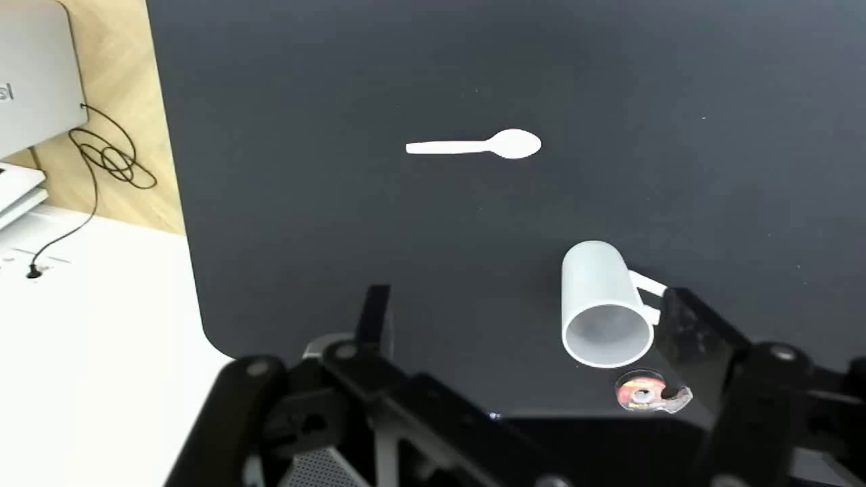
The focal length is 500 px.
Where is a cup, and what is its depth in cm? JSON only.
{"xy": [609, 320], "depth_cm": 55.0}
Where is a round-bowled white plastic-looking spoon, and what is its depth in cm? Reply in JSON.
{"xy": [512, 144], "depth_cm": 52.7}
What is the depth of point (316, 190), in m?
0.604
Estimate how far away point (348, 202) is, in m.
0.606
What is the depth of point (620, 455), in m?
0.086
